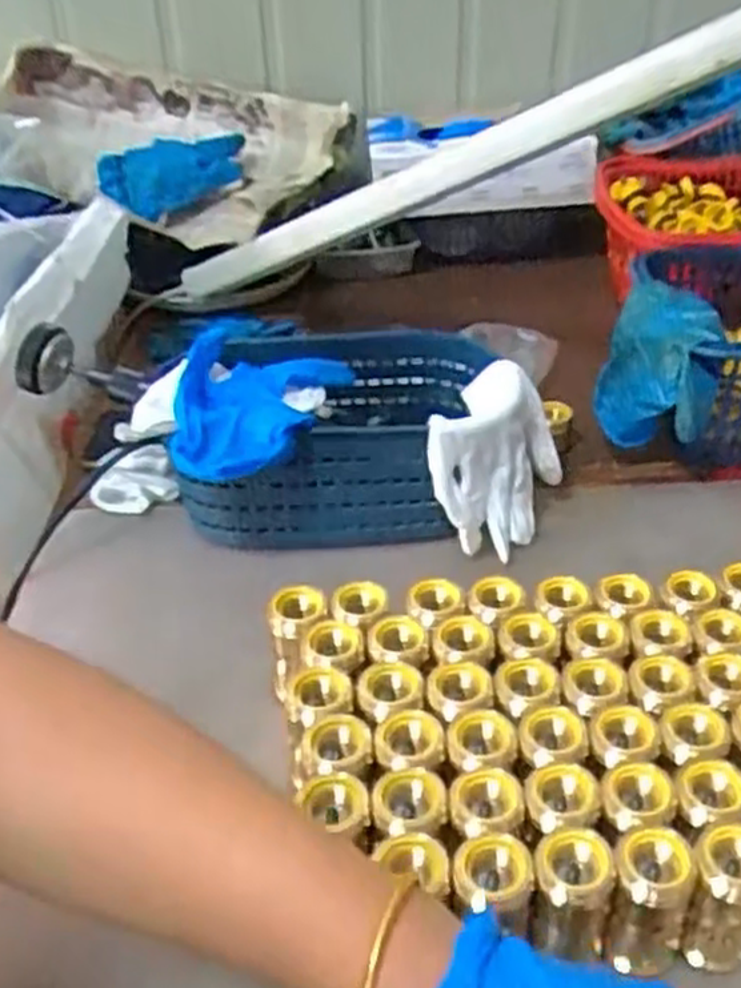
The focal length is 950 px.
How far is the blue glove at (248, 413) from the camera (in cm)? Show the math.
Opposite edges: (197, 335), (352, 383)
True size ≈ 10.4 cm
Size in the image = √((352 - 197)² + (383 - 335)²) = 162 px
Distance = focal length × true size / size in the image = 950 × 10.4 / 162 = 61.0 cm
